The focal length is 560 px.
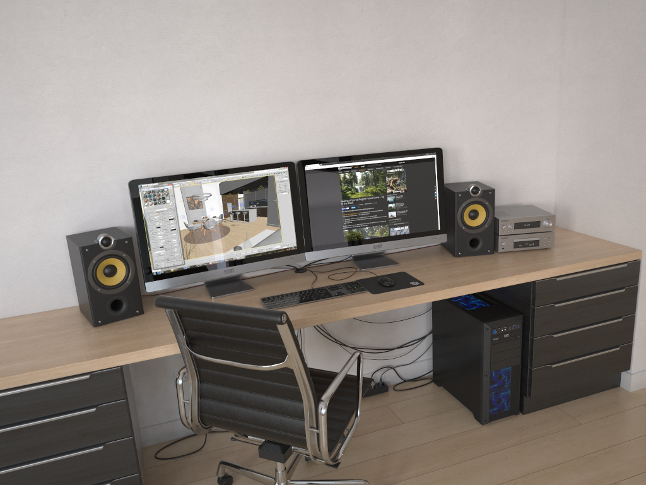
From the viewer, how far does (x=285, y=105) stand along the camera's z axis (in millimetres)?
2529

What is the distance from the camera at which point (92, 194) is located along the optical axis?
2337 millimetres

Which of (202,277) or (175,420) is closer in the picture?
(202,277)

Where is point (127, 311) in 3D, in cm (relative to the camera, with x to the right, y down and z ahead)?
(-78, 28, 223)

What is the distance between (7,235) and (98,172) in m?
0.44

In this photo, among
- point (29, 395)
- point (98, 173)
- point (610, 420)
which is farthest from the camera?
point (610, 420)

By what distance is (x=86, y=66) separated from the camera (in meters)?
2.22

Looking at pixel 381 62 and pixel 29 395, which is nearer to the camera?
pixel 29 395

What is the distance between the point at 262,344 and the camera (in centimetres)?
173

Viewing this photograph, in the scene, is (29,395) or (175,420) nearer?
(29,395)

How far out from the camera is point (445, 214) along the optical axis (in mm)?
2733

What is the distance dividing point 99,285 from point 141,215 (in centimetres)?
32

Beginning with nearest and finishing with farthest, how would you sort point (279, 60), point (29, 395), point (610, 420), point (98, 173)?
point (29, 395), point (98, 173), point (279, 60), point (610, 420)

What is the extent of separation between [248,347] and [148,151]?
1070mm

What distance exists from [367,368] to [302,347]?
41cm

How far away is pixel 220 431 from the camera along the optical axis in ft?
8.98

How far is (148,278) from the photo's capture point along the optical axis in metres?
2.30

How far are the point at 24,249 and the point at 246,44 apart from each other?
4.15ft

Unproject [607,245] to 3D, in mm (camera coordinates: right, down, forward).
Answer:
(1418, 17, 2785)

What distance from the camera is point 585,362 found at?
107 inches

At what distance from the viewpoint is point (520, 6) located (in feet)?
9.27

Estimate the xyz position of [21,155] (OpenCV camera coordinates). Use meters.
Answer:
(-1.19, -0.35, 2.21)

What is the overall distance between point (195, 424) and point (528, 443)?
1491 mm
